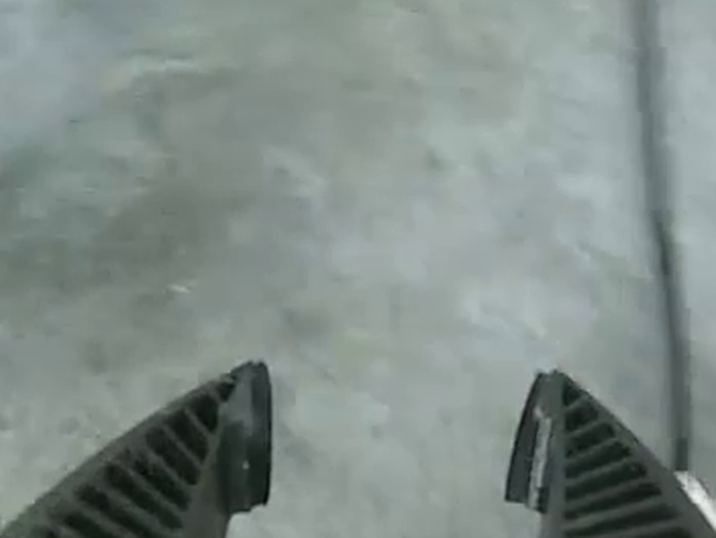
please estimate depth for the spot at pixel (286, 449)
(Unit: inches)
Answer: The z-distance from the camera to the spot at pixel (286, 449) is 9.5 inches.
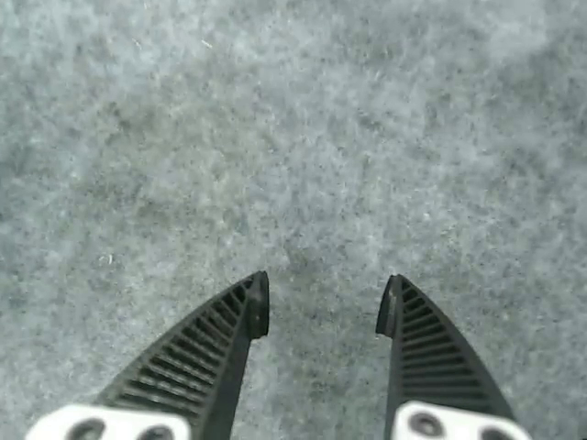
please estimate depth for the spot at pixel (330, 370)
(Unit: inches)
Answer: The z-distance from the camera to the spot at pixel (330, 370) is 5.2 inches.
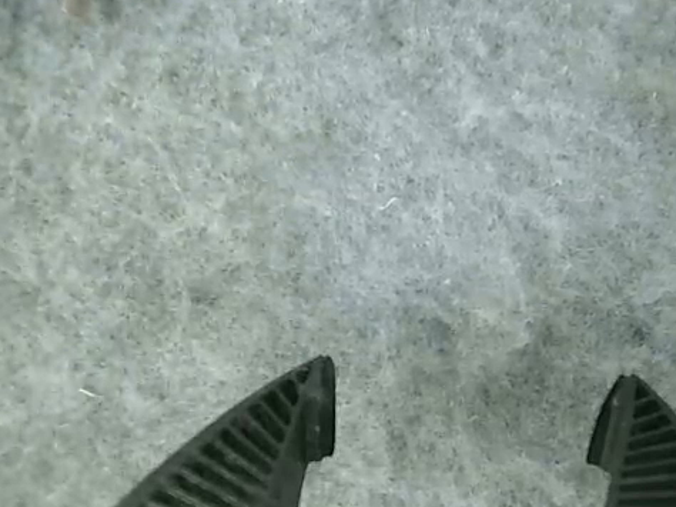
please estimate depth for the spot at pixel (388, 13)
(Unit: inches)
Answer: The z-distance from the camera to the spot at pixel (388, 13) is 7.3 inches.
